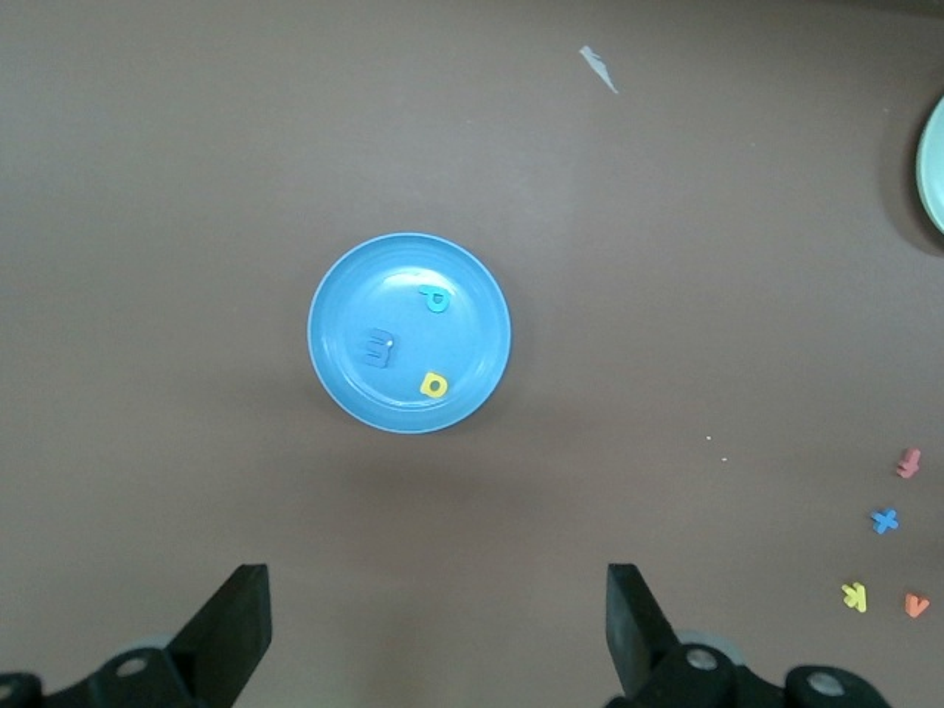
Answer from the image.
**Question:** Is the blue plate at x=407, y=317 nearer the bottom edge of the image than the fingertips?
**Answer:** no

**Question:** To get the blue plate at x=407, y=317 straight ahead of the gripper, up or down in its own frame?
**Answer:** up

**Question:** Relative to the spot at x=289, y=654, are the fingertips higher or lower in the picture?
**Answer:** higher

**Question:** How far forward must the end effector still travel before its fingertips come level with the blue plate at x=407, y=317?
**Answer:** 418 millimeters

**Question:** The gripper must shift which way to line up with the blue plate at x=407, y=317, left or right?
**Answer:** left

